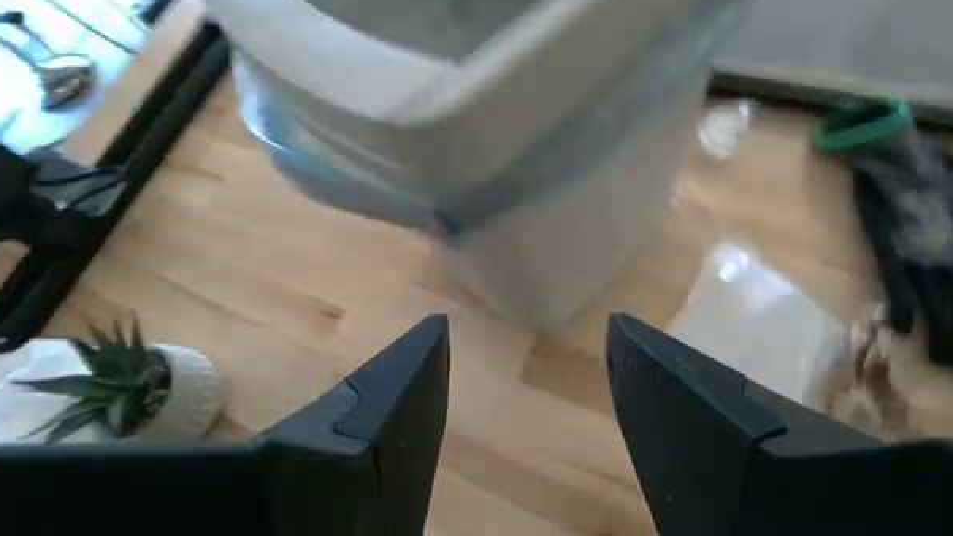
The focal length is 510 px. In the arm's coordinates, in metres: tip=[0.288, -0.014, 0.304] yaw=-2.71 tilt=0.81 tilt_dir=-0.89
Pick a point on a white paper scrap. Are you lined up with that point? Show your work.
White paper scrap: at (755, 322)
Spot straight below the gripper: (606, 440)
Offset right in the picture ≈ 0.122 m
Offset up in the picture ≈ 0.085 m
Picture right, in the arm's axes = (cos(yaw), sin(yaw)) = (cos(-2.71), sin(-2.71)) = (-0.908, -0.418)
Picture up, in the arm's axes = (-sin(yaw), cos(yaw)) = (0.418, -0.908)
Move = offset right × picture right + offset up × picture up = 0.122 × (-0.908, -0.418) + 0.085 × (0.418, -0.908) = (-0.075, -0.128) m
Goal = tip + move = (0.288, -0.014) + (-0.075, -0.128) = (0.213, -0.142) m
Distance to move = √((-0.075)² + (-0.128)²) = 0.148 m
Lined up (within 0.02 m)? 0.148 ≥ 0.02, so no
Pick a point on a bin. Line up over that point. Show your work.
Bin: at (501, 110)
Spot straight below the gripper: (606, 440)
Offset right in the picture ≈ -0.012 m
Offset up in the picture ≈ 0.078 m
Picture right, in the arm's axes = (cos(yaw), sin(yaw)) = (cos(-2.71), sin(-2.71)) = (-0.908, -0.418)
Picture up, in the arm's axes = (-sin(yaw), cos(yaw)) = (0.418, -0.908)
Move = offset right × picture right + offset up × picture up = -0.012 × (-0.908, -0.418) + 0.078 × (0.418, -0.908) = (0.044, -0.066) m
Goal = tip + move = (0.288, -0.014) + (0.044, -0.066) = (0.332, -0.080) m
Distance to move = √(0.044² + (-0.066)²) = 0.079 m
Lined up to begin with (within 0.02 m)? 0.079 ≥ 0.02, so no
